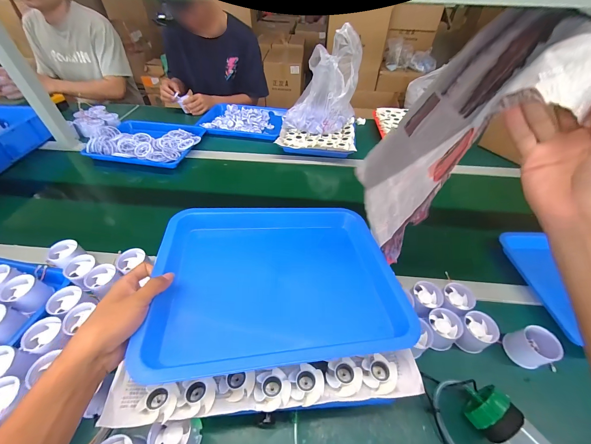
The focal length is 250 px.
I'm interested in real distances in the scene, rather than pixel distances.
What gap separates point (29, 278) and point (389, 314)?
2.098 ft

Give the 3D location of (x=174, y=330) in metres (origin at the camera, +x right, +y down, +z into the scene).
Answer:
(-0.162, 0.145, 0.333)

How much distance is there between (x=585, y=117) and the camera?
237mm

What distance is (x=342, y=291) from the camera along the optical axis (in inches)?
17.16

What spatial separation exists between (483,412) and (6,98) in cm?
173.7

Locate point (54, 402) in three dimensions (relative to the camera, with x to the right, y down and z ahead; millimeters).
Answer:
(-212, 158, 219)

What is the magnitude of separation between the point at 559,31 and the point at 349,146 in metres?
0.574

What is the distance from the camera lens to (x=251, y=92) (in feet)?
3.988

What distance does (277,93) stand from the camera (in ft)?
8.104

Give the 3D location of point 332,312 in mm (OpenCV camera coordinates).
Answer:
(64, 155, 429)

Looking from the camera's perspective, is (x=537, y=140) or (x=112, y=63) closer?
(x=537, y=140)

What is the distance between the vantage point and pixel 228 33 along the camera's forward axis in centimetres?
107.7

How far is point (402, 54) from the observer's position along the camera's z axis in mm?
2179

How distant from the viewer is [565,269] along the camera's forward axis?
23.9 cm

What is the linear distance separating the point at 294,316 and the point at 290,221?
0.176 meters

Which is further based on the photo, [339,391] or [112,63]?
[112,63]

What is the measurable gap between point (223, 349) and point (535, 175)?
448 millimetres

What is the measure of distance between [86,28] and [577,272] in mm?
1714

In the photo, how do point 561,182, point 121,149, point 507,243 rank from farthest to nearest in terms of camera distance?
point 121,149 > point 507,243 > point 561,182

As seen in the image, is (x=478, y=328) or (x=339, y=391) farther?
(x=478, y=328)

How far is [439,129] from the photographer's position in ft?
1.277

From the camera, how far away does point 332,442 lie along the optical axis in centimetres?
35.1

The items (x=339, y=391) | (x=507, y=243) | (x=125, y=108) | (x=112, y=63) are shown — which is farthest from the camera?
(x=112, y=63)
